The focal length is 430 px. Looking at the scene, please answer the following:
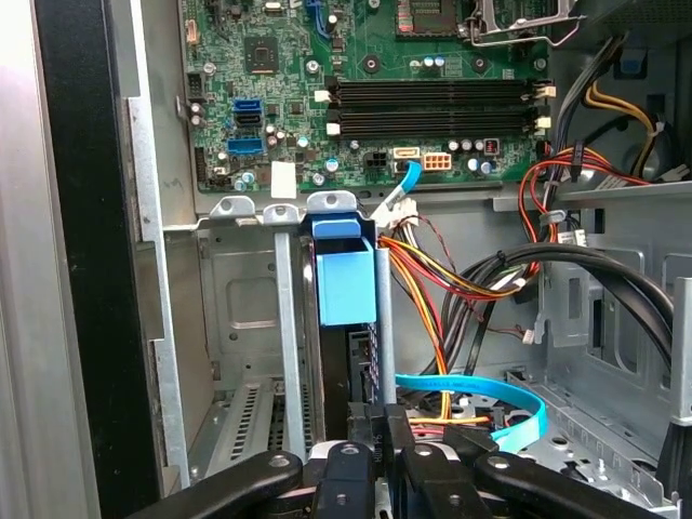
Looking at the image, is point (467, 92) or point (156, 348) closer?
point (156, 348)

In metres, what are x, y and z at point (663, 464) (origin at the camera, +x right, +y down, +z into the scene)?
(0.147, 0.093, 0.196)

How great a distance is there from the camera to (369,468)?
10.5cm

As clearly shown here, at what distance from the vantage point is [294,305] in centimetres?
16.2

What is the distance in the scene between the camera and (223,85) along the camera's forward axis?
27.6 centimetres

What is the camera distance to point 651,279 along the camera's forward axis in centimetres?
22.1

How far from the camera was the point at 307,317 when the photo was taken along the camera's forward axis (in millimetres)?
162

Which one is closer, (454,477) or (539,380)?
(454,477)

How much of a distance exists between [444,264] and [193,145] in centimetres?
19.6

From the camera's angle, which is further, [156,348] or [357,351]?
[357,351]

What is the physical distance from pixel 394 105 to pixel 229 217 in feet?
0.59

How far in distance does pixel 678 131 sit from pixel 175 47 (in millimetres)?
363

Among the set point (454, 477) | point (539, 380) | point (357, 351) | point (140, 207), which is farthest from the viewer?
point (539, 380)

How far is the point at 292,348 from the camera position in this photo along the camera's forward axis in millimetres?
159

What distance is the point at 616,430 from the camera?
246mm

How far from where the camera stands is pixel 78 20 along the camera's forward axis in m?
0.12

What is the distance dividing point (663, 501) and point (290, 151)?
0.27 meters

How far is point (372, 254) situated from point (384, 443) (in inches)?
2.60

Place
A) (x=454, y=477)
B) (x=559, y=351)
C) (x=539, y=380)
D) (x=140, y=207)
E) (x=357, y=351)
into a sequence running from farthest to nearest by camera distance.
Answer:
1. (x=539, y=380)
2. (x=559, y=351)
3. (x=357, y=351)
4. (x=140, y=207)
5. (x=454, y=477)

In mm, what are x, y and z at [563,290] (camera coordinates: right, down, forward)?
(139, 16, 271)

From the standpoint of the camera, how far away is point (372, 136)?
0.28m

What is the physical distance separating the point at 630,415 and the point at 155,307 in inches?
10.25

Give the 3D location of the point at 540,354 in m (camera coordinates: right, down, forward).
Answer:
(0.152, 0.070, 0.333)
